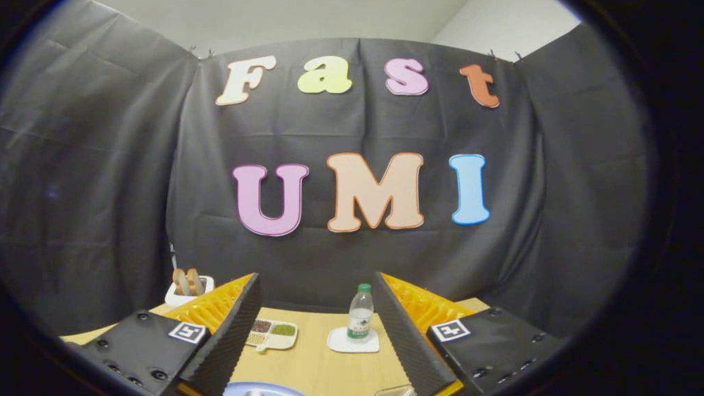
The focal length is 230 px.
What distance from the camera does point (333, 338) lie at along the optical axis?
0.52 metres

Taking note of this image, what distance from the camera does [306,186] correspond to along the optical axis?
772 millimetres

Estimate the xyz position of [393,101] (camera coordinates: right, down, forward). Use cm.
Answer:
(17.4, -43.2, 80.6)

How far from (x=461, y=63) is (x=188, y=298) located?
1.46 m

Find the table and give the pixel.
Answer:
[318,357]

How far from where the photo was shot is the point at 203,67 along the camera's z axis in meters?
0.82

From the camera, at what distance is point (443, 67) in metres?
0.81

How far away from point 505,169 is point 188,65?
1659mm

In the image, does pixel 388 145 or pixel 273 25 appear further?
pixel 273 25

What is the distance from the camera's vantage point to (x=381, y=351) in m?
0.46

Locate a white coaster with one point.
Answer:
[354,341]

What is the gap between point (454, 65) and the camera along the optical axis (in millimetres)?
814

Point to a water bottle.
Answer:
(360, 310)

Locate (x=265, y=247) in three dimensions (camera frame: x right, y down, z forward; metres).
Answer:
(-0.302, 0.206, 0.749)

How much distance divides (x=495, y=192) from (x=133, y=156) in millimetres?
1472

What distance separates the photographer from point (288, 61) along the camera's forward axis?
820 millimetres

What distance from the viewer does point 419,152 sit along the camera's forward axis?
79.0 centimetres

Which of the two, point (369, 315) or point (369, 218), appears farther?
point (369, 218)

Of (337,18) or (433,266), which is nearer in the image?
(433,266)

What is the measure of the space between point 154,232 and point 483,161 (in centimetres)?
139.7
